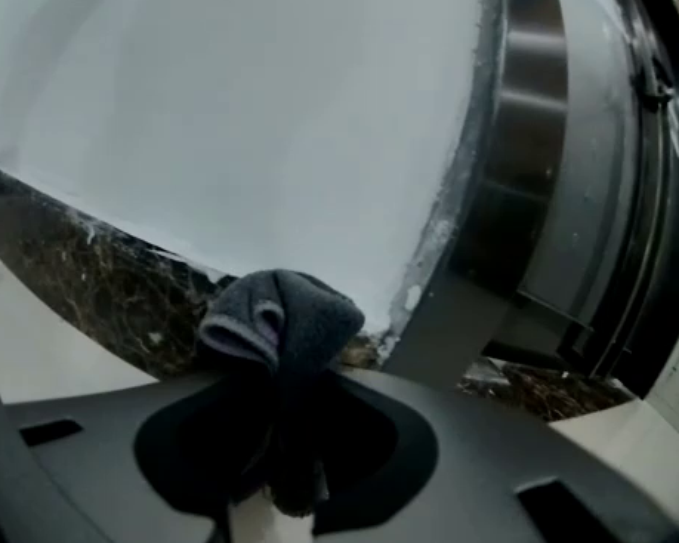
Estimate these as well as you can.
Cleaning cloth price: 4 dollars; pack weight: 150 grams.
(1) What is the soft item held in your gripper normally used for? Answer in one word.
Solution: Cleaning
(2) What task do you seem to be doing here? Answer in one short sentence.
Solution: I seem to be wiping the wall or its edging with a cloth.
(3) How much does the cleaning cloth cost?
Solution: 4 dollars
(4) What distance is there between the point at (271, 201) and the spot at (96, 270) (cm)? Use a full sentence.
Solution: The estimated distance from the spot at (96, 270) to the point at (271, 201) is 15.5cm.
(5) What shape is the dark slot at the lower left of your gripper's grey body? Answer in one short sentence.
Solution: It is roughly a four-sided, slanted rectangle.
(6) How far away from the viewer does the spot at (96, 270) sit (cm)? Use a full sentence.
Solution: The depth of the spot at (96, 270) is 11.1cm.
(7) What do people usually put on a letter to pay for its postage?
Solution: A stamp
